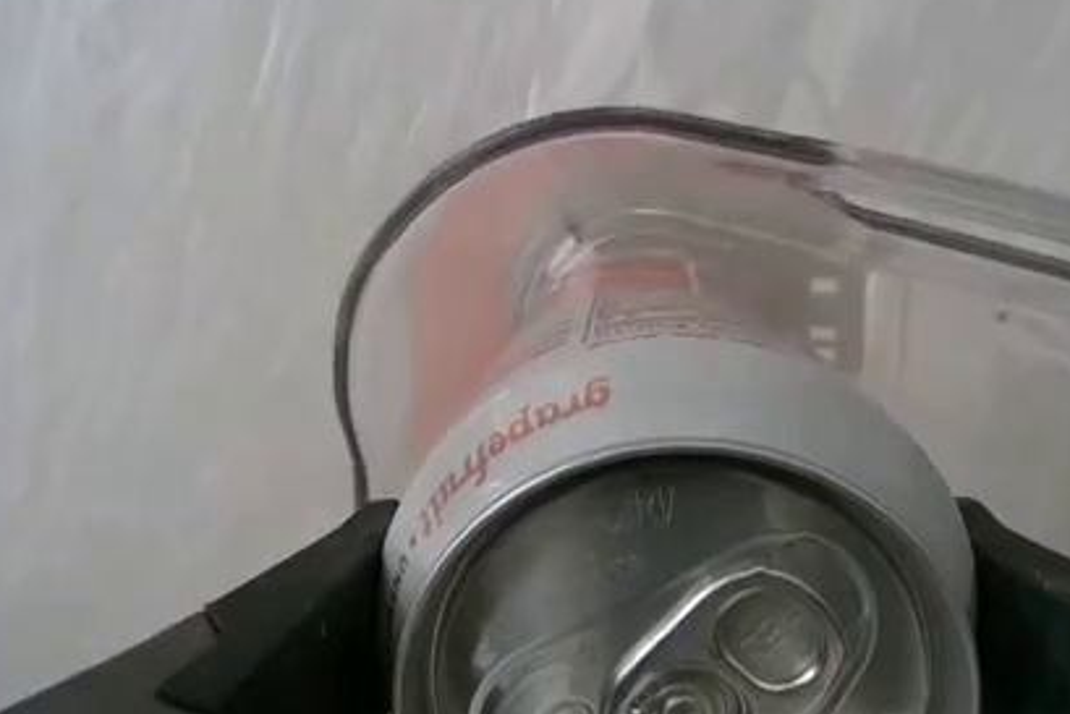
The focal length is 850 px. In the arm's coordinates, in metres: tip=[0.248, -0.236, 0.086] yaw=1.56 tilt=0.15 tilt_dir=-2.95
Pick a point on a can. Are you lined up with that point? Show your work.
Can: at (684, 676)
Spot straight below the gripper: (678, 548)
Offset right in the picture ~ -0.001 m
Offset up in the picture ~ -0.002 m
Picture right, in the arm's axes = (cos(yaw), sin(yaw)) = (cos(1.56), sin(1.56)) = (0.011, 1.000)
Picture up, in the arm's axes = (-sin(yaw), cos(yaw)) = (-1.000, 0.011)
Move = offset right * picture right + offset up * picture up = -0.001 * (0.011, 1.000) + (-0.002) * (-1.000, 0.011) = (0.002, -0.001) m
New position = tip + move = (0.248, -0.236) + (0.002, -0.001) = (0.250, -0.237) m
Length of the move = sqrt(0.002**2 + (-0.001)**2) = 0.002 m
Lined up (within 0.02 m)? 0.002 < 0.02, so yes
